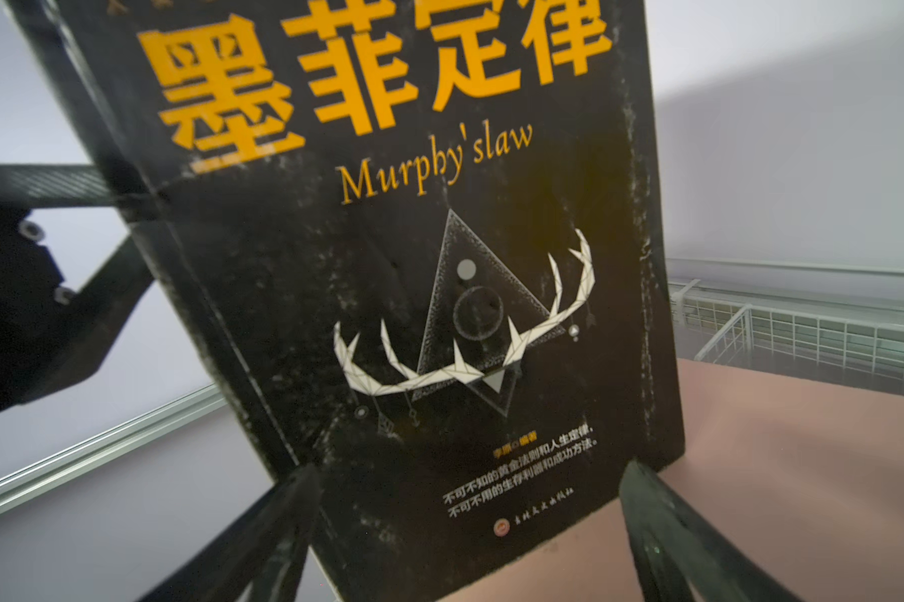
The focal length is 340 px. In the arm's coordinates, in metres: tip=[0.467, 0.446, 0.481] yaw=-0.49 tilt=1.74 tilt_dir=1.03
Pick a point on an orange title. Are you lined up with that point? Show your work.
Orange title: pixel (359, 77)
Going straight down, the gripper lands: below the image
Gap right in the image ≈ 0.001 m
Gap up in the image ≈ 0.030 m
Image right, in the arm's axes = (cos(yaw), sin(yaw)) = (cos(-0.49), sin(-0.49)) = (0.882, -0.471)
Image up, in the arm's axes = (-sin(yaw), cos(yaw)) = (0.471, 0.882)
Move = gap right · image right + gap up · image up = 0.001 · (0.882, -0.471) + 0.030 · (0.471, 0.882) = (0.015, 0.026) m
Goal = tip + move = (0.467, 0.446) + (0.015, 0.026) = (0.482, 0.472) m
Distance to move = √(0.015² + 0.026²) = 0.030 m
Lined up (within 0.02 m)? 0.030 ≥ 0.02, so no
